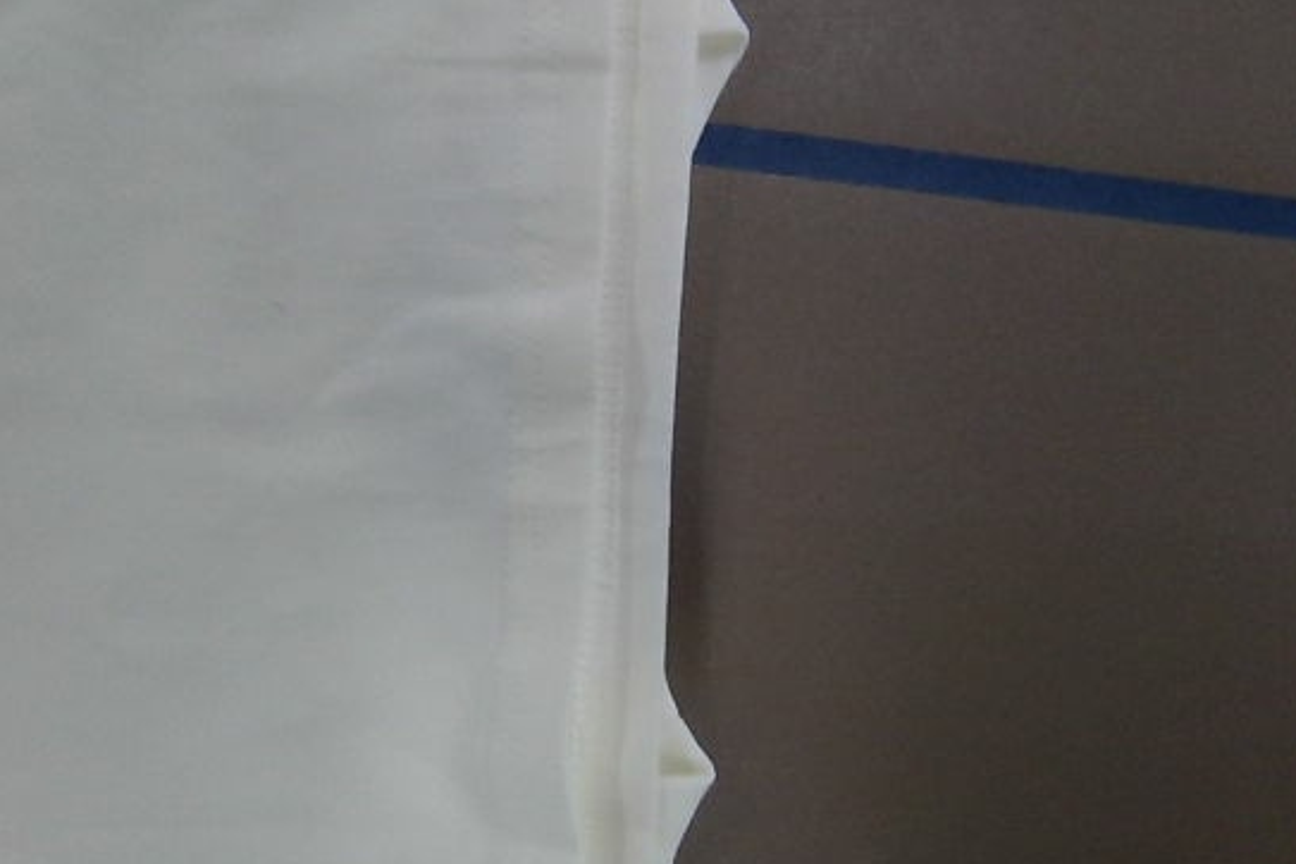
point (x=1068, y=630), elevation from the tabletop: 0 centimetres
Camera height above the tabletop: 25 centimetres
